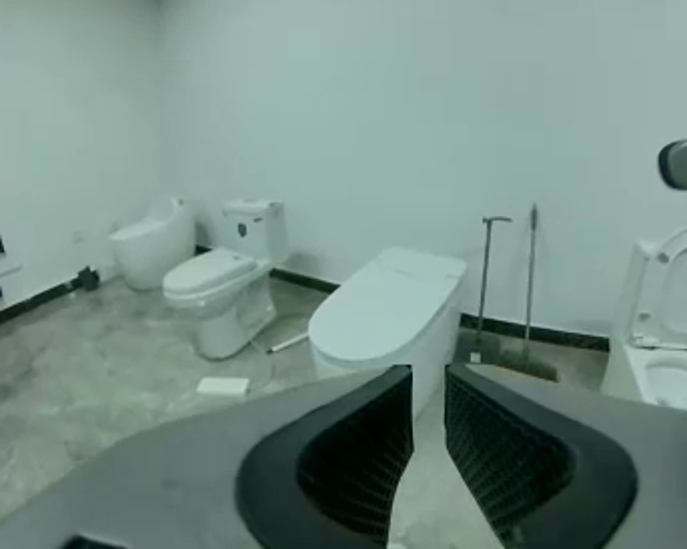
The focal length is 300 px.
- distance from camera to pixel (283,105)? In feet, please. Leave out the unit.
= 5.3
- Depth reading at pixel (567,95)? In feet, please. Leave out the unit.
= 2.8
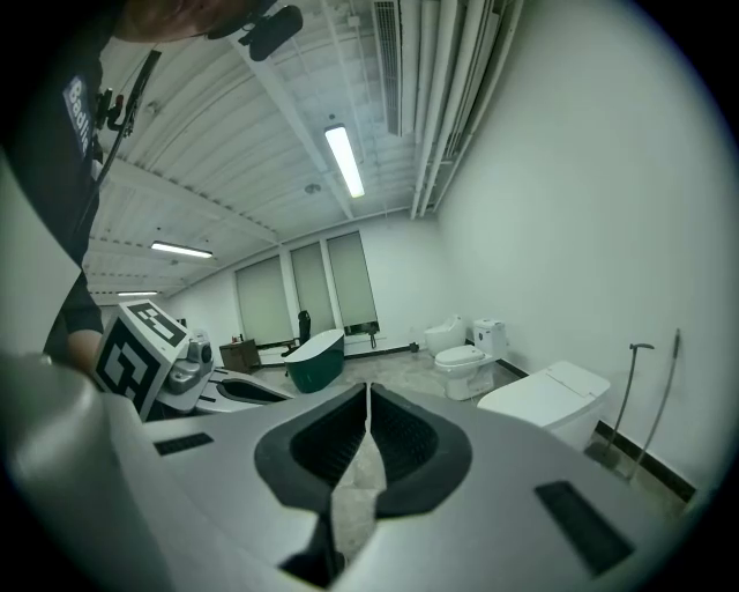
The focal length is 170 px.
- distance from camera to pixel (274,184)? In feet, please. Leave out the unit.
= 6.2
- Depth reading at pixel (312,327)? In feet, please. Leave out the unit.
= 11.0
